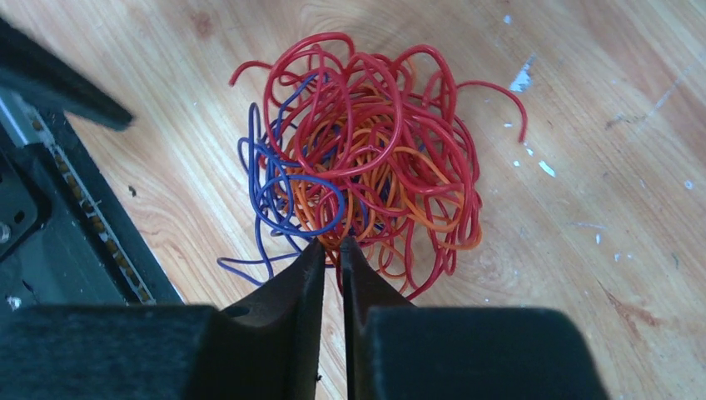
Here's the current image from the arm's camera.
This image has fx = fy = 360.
### How big is the depth gap between the surface at column 58, row 122 and the surface at column 643, row 341?
Options: 56 millimetres | 96 millimetres
96 millimetres

### In this picture, how far from the camera is the surface at column 22, row 283?
Options: 252 millimetres | 537 millimetres
252 millimetres

### Estimate how far from the lens the surface at column 37, row 267 is.
Options: 250 millimetres | 1041 millimetres | 123 millimetres | 510 millimetres
250 millimetres

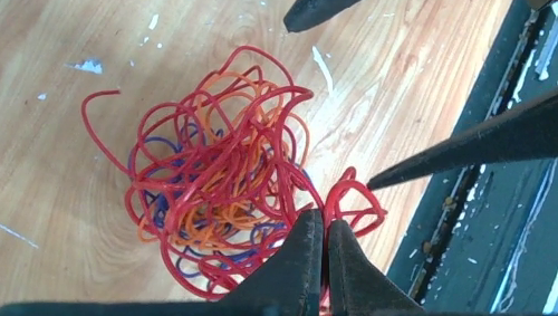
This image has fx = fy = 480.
### In this picture, how far from the camera is the surface at column 233, row 245?
Options: 257 millimetres | 546 millimetres
257 millimetres

### Estimate how far from the lens the surface at column 542, row 137 is.
Options: 114 millimetres | 218 millimetres | 59 millimetres
114 millimetres

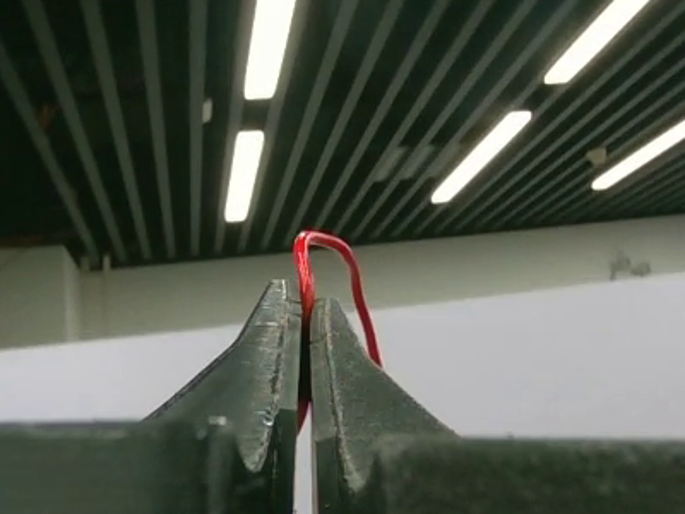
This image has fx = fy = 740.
### In this picture, how far from the camera is the surface at column 216, row 127?
Options: 7795 millimetres | 5029 millimetres | 3245 millimetres | 2093 millimetres
3245 millimetres

### Estimate how far from the lens the surface at column 100, row 19 is.
Options: 5301 millimetres | 2343 millimetres | 1557 millimetres | 3524 millimetres
2343 millimetres

